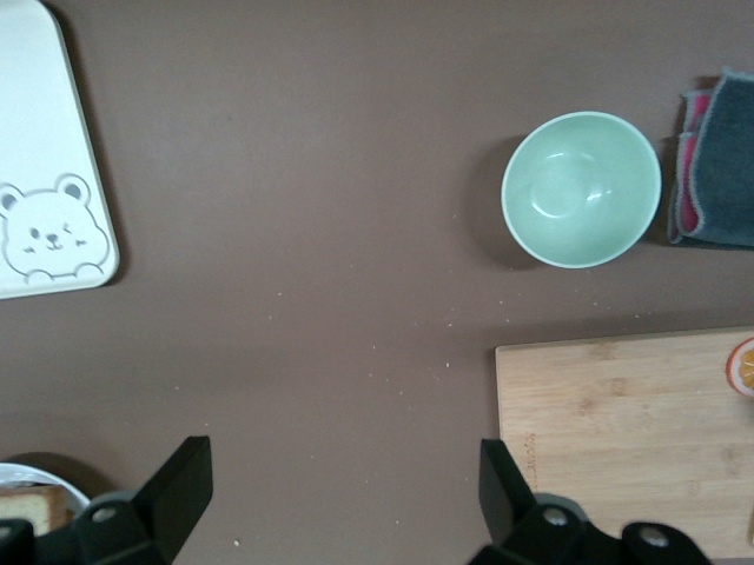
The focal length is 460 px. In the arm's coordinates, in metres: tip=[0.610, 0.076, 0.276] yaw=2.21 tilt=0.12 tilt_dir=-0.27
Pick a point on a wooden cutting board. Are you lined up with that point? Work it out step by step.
Wooden cutting board: at (629, 426)
Going straight down, the gripper lands at: (393, 291)
Offset right in the picture ≈ 0.226 m
Offset up in the picture ≈ -0.127 m
Picture right, in the arm's axes = (cos(yaw), sin(yaw)) = (cos(2.21), sin(2.21)) = (-0.597, 0.803)
Picture up, in the arm's axes = (-sin(yaw), cos(yaw)) = (-0.803, -0.597)
Move = offset right × picture right + offset up × picture up = 0.226 × (-0.597, 0.803) + (-0.127) × (-0.803, -0.597) = (-0.033, 0.257) m
Target = tip + move = (0.610, 0.076) + (-0.033, 0.257) = (0.577, 0.333) m
Length of the move = √((-0.033)² + 0.257²) = 0.259 m
Lined up (within 0.02 m)? 0.259 ≥ 0.02, so no
